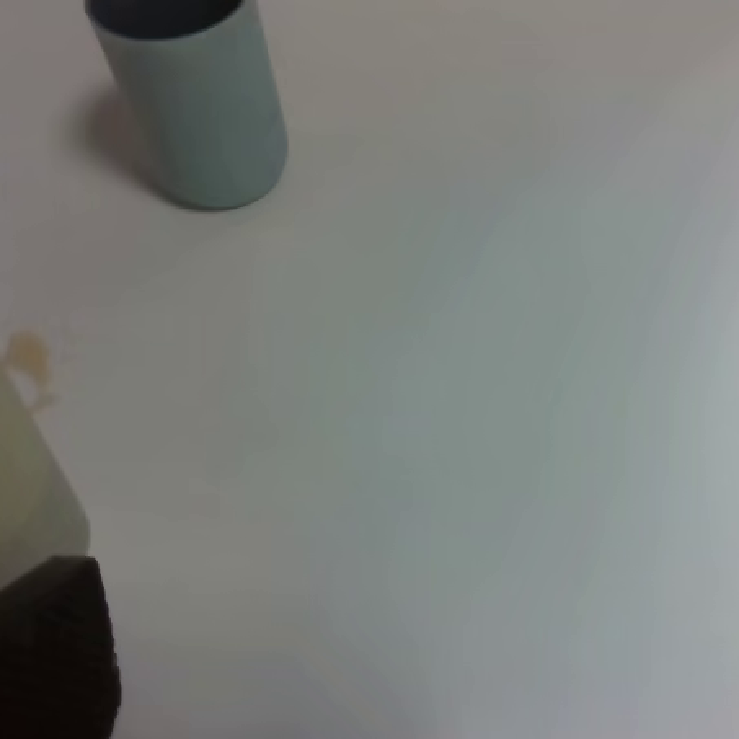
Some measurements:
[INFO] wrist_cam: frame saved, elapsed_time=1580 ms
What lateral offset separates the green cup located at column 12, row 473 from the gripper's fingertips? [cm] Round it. Left by 15 cm
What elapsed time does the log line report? 1580 ms
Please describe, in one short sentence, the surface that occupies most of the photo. It is a plain, pale surface with a small brownish mark on it.
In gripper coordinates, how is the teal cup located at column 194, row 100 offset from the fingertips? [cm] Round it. Left by 13 cm / up by 3 cm / forward by 32 cm
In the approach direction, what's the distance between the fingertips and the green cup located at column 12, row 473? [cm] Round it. 17 cm
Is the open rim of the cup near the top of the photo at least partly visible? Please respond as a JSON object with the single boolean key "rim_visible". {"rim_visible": true}
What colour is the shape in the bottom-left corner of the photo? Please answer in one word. Black
